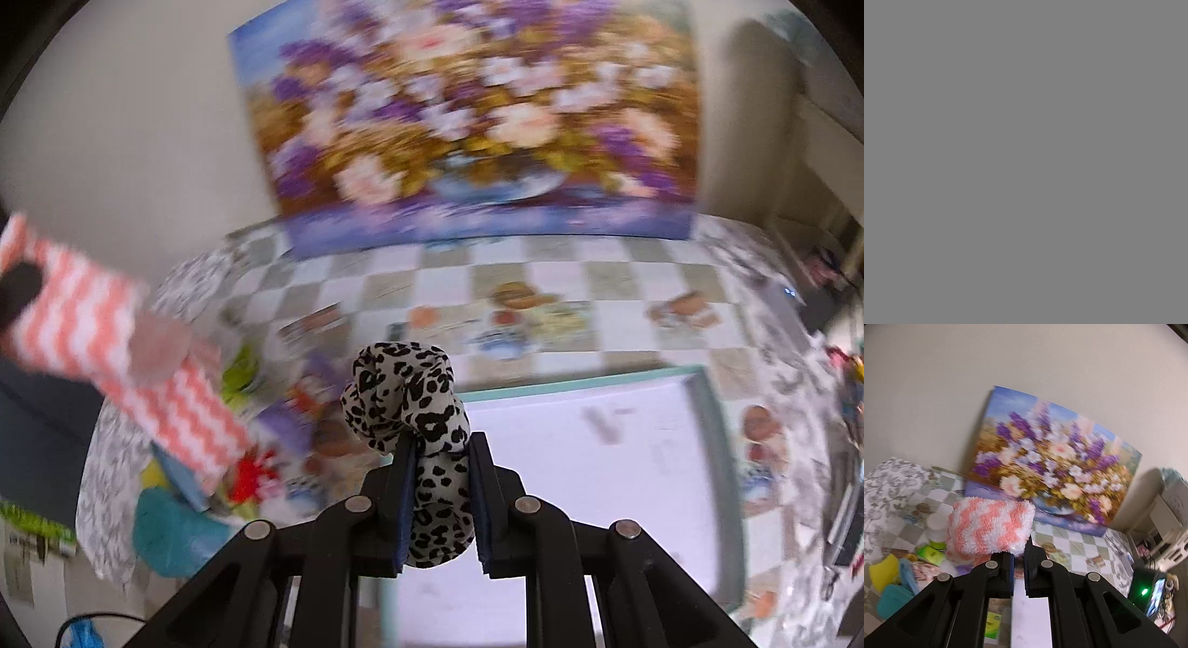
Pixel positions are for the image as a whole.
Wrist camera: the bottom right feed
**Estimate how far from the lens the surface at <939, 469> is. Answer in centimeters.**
51.8 centimeters.

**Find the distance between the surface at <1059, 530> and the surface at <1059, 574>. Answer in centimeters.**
50.2 centimeters.

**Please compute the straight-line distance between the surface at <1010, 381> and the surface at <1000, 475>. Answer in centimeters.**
31.8 centimeters.

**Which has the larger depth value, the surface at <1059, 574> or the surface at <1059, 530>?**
The surface at <1059, 530>.

